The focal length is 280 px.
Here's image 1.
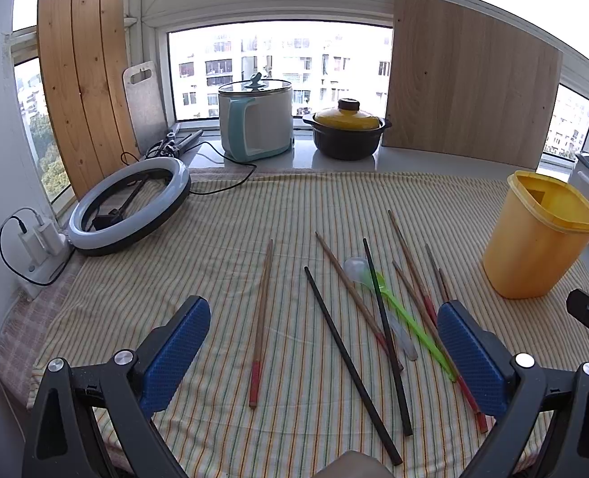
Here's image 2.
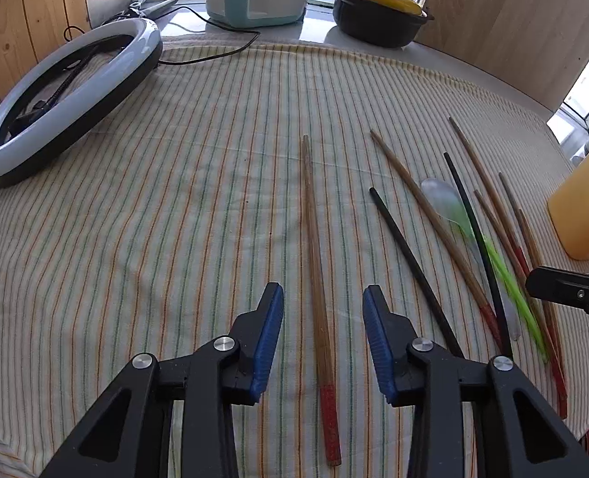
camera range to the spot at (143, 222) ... 15.6 cm
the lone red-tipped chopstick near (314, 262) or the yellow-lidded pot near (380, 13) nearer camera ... The lone red-tipped chopstick
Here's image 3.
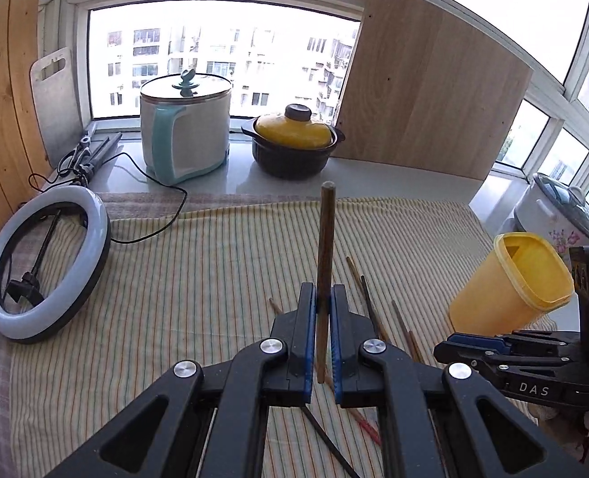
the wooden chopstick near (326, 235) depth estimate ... 10.5 cm
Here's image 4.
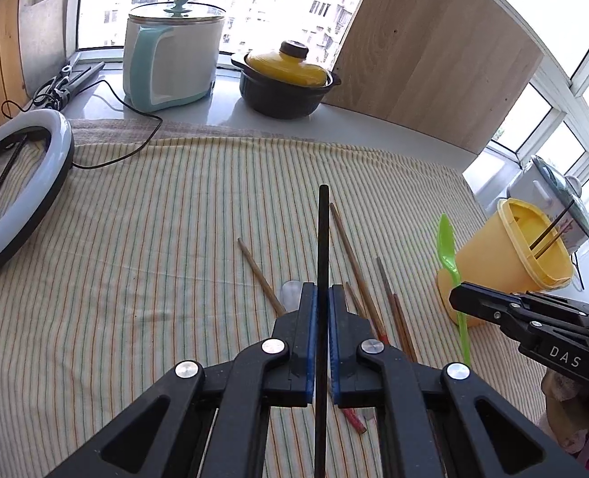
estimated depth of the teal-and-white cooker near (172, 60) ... 29.6 cm
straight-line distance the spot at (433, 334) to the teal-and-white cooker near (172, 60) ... 48.6 cm
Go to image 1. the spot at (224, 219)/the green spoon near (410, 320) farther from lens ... The spot at (224, 219)
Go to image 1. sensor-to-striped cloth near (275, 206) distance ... 43.8 cm
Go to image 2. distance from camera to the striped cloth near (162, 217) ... 16.0 cm
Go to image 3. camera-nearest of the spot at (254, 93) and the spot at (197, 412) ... The spot at (197, 412)
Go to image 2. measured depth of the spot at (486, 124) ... 28.8 cm
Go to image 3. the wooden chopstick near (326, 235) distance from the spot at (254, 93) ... 58.0 cm
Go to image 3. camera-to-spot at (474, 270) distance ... 41.9 cm
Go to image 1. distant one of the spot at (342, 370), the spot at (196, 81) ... The spot at (196, 81)
